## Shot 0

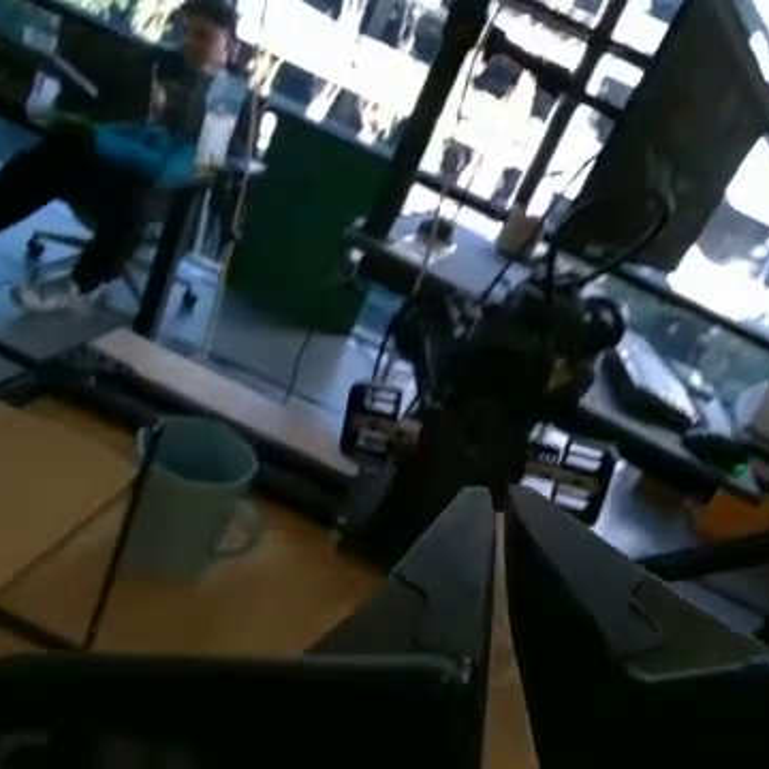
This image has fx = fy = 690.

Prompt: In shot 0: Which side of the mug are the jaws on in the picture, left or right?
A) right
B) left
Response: A)

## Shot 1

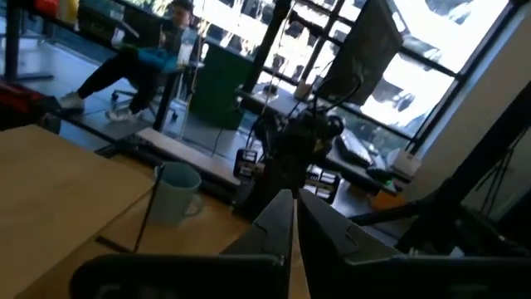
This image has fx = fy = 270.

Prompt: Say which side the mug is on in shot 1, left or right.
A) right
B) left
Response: B)

